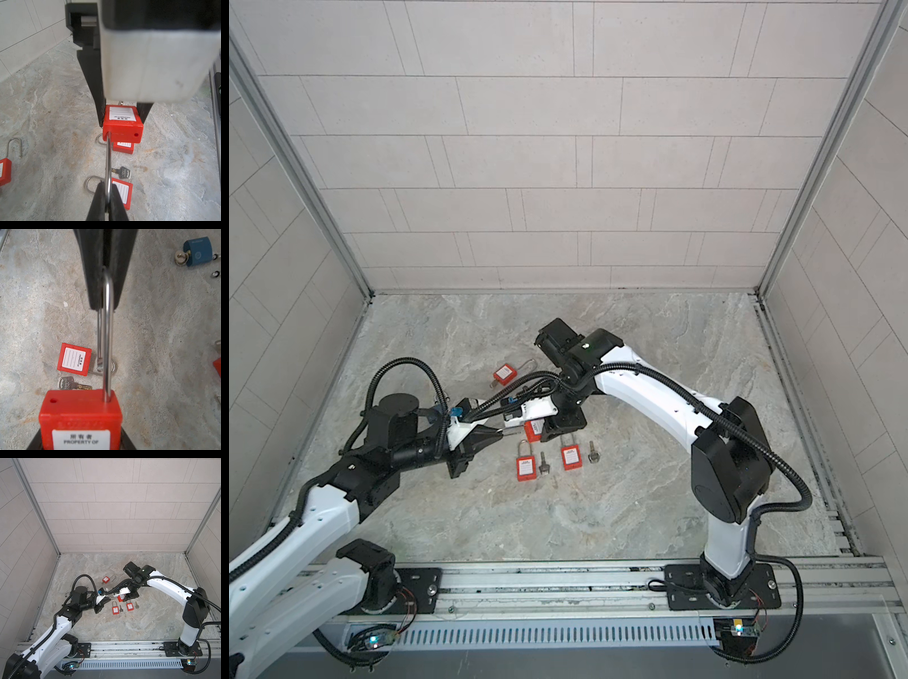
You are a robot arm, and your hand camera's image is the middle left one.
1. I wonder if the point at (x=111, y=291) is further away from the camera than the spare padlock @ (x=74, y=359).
No.
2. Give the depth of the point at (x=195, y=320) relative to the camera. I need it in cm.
28.9 cm or so.
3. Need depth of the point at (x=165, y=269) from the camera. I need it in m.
The depth is 0.287 m.
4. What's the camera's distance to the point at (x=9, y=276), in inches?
It's about 8.9 in away.
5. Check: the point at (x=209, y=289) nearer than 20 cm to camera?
No.
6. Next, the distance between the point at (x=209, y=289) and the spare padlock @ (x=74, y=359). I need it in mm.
It's about 251 mm.
